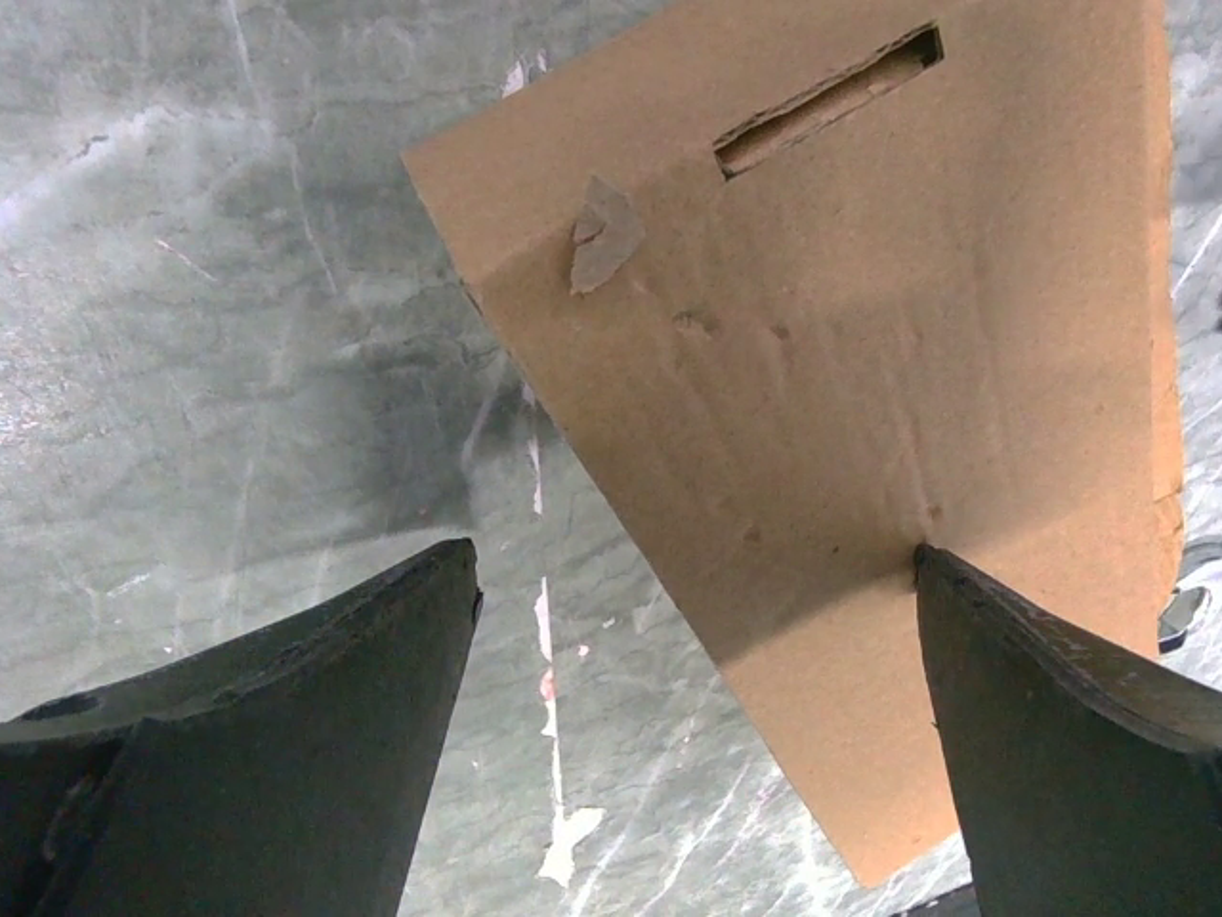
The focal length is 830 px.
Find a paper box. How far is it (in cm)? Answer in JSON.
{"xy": [804, 218], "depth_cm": 9.9}
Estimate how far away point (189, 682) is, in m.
0.08
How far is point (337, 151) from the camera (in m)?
0.12
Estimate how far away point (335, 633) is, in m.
0.10
